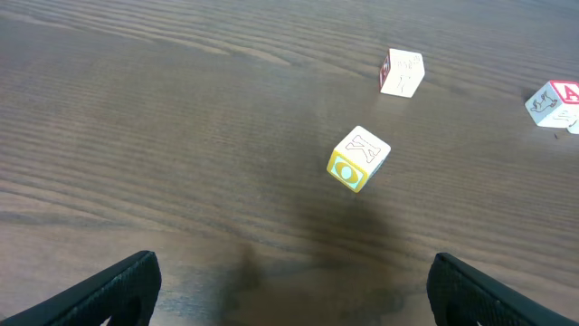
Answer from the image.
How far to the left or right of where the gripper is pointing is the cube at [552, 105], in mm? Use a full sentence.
The left/right gap between the gripper fingers and the cube at [552, 105] measures 235 mm right.
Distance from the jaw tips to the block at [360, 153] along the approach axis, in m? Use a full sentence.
Projected onto the approach axis, the distance from the fingertips to the block at [360, 153] comes to 0.113 m.
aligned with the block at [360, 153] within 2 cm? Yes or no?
no
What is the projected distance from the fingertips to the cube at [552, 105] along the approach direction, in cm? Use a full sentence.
Measured along the approach axis, the fingertips are short of the cube at [552, 105] by 18.7 cm.
